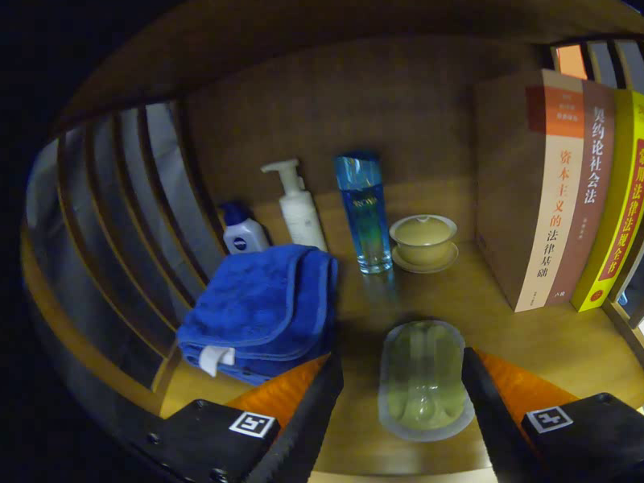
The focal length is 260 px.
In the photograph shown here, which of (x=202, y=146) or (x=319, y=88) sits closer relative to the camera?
(x=319, y=88)

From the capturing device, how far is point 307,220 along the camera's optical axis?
0.373 metres

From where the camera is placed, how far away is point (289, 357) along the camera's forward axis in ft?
0.714

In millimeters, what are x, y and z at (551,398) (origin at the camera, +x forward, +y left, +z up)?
(54, -83, -72)

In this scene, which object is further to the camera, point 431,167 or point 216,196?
point 216,196

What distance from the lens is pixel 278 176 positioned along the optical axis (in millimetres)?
383

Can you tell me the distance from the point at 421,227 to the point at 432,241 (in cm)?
3.1

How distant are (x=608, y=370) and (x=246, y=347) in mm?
365

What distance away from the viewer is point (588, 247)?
6.25 inches

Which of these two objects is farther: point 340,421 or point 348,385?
point 348,385

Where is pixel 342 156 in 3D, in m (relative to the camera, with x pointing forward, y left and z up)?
(0.291, -0.019, 0.112)

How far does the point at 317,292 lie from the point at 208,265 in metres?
0.246

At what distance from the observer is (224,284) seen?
30.4cm

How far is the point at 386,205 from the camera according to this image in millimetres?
376

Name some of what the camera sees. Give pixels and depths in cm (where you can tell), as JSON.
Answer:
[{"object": "white pump bottle", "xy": [299, 206], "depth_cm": 36.3}, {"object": "small blue-capped bottle", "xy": [243, 230], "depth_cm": 39.8}, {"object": "wooden table", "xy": [524, 333], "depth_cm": 19.5}, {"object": "tall blue glass bottle", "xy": [363, 210]}, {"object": "folded blue towel", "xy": [260, 310], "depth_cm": 24.9}, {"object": "saucer", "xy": [427, 269], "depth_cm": 32.2}]

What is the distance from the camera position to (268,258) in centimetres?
30.2

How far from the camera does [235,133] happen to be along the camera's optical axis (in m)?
0.356

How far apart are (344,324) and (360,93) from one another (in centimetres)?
33.3
